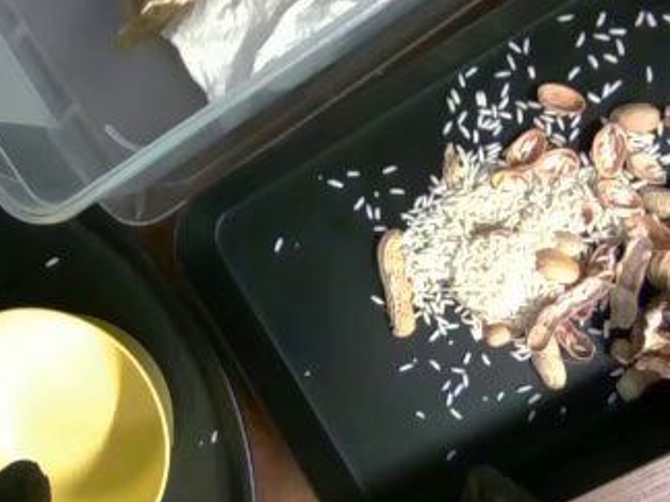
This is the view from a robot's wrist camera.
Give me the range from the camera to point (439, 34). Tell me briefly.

Seen from the camera, point (439, 34) lies at a depth of 30.7 centimeters.

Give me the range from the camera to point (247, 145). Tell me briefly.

Seen from the camera, point (247, 145) lies at a depth of 31.3 centimeters.

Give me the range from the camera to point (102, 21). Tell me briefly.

Seen from the camera, point (102, 21) lies at a depth of 31.0 centimeters.

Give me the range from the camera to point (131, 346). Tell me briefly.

Seen from the camera, point (131, 346) lies at a depth of 30.1 centimeters.

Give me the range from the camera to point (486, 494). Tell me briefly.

Seen from the camera, point (486, 494) lies at a depth of 8.8 centimeters.

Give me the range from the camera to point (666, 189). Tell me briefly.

Seen from the camera, point (666, 189) lies at a depth of 30.8 centimeters.

